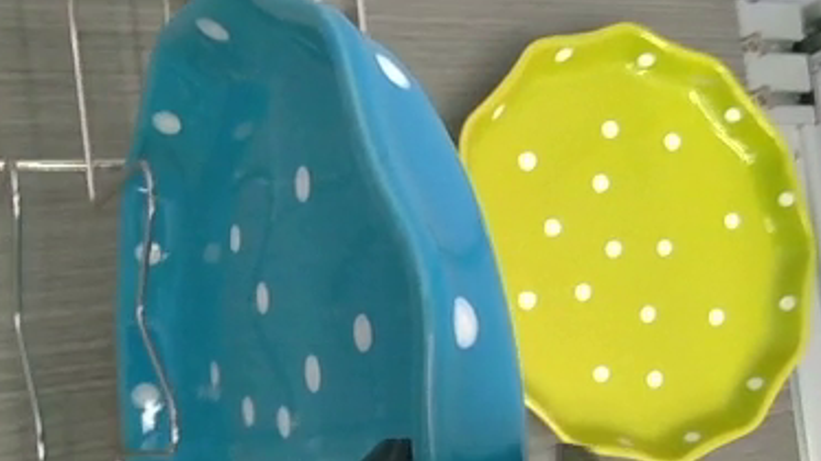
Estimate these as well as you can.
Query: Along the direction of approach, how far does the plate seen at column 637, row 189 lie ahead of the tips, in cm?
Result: 23.0
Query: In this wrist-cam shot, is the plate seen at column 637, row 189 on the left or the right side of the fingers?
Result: right
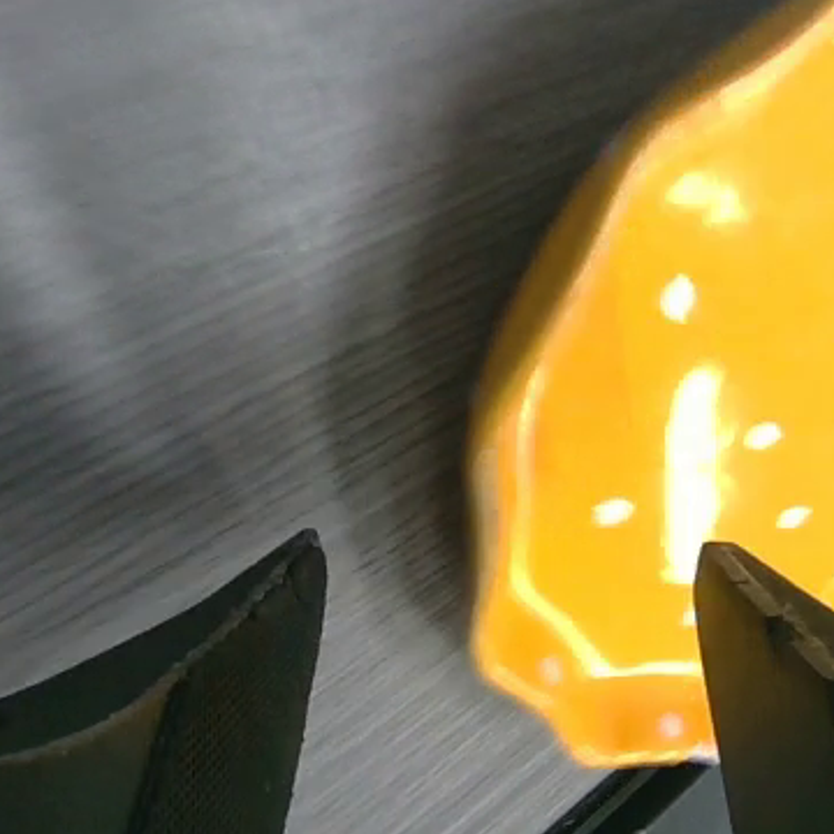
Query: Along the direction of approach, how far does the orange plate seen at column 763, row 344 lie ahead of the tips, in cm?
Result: 5.2
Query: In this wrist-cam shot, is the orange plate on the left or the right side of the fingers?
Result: right
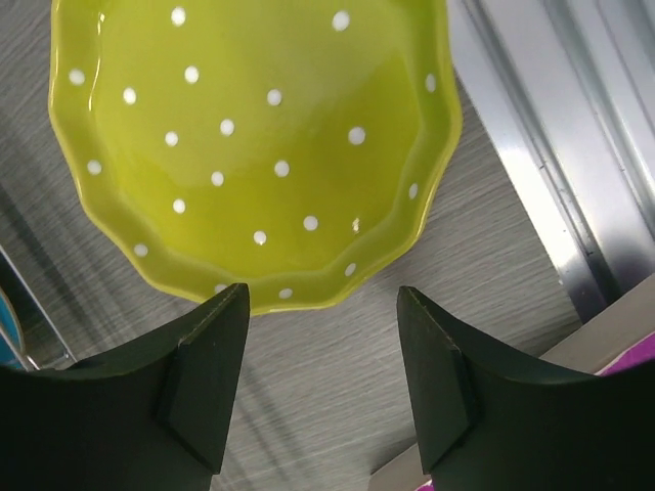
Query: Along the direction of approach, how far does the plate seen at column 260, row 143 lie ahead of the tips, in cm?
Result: 8.0
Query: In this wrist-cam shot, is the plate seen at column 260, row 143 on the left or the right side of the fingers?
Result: left
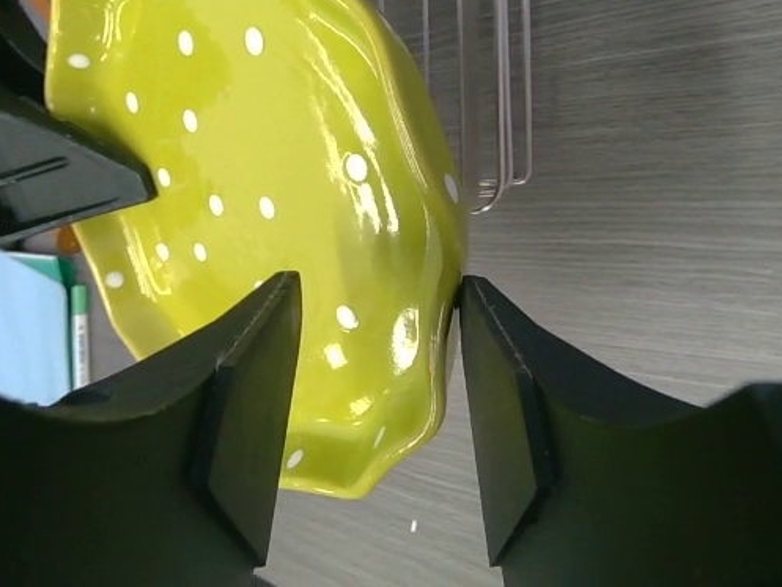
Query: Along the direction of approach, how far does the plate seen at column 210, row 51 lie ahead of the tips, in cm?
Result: 8.4
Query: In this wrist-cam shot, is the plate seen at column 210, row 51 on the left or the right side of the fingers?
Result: left
